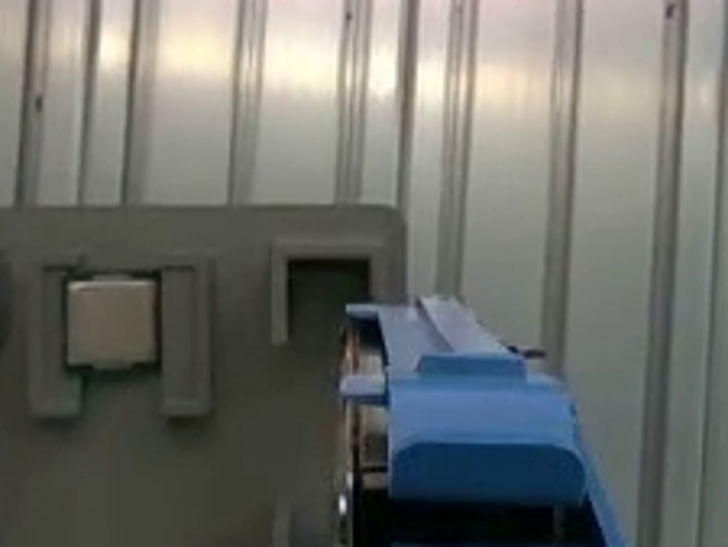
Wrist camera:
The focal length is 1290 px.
### Does the processor chip at [108, 322] have a width below 8 cm? Reply YES or NO.
YES

### Which side of the image should the processor chip at [108, 322] move toward to become horizontally centred?
right

